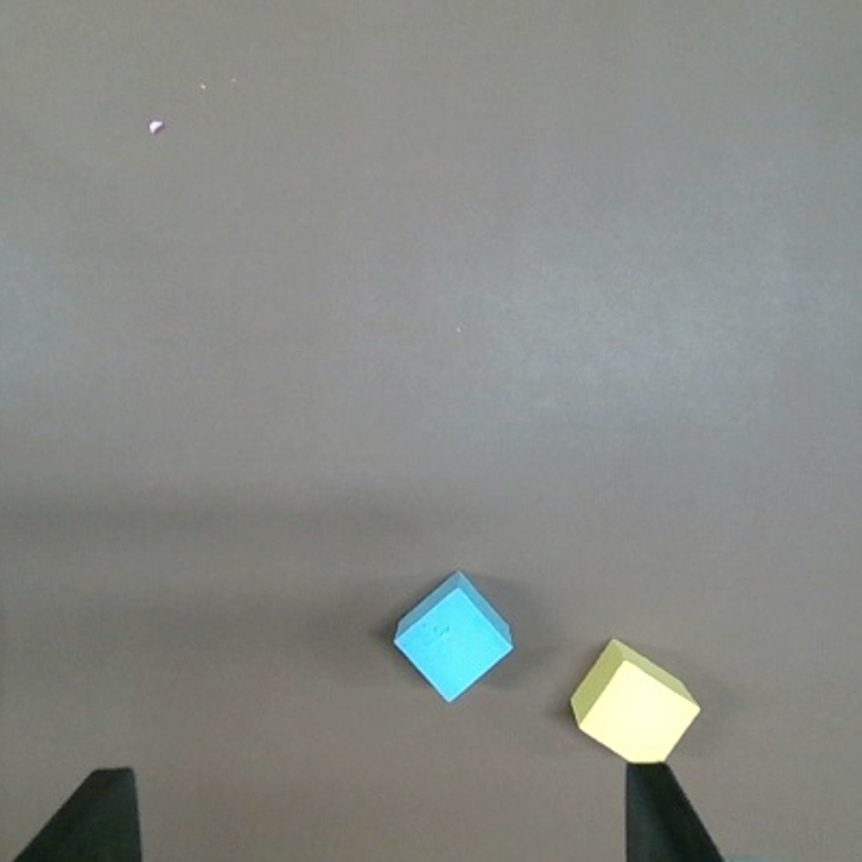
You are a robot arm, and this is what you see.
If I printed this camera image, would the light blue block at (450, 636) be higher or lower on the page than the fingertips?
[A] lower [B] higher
[B]
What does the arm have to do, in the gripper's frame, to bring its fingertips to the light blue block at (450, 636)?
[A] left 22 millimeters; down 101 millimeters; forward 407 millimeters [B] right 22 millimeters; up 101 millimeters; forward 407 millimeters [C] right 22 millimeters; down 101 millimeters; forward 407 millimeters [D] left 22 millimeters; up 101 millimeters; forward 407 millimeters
[C]
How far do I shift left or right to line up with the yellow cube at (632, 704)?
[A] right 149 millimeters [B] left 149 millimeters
[A]
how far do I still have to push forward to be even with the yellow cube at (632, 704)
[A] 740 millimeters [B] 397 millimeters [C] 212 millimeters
[B]
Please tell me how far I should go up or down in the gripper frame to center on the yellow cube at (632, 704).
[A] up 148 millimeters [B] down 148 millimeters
[B]
